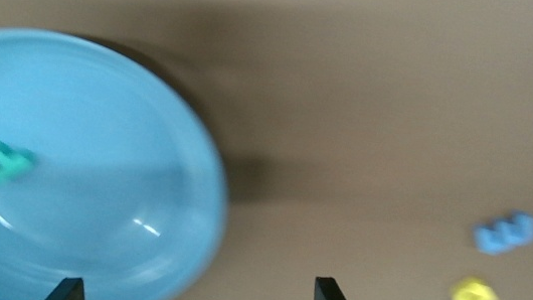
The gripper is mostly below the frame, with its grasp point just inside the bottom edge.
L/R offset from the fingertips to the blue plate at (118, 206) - 6.0 cm to the left
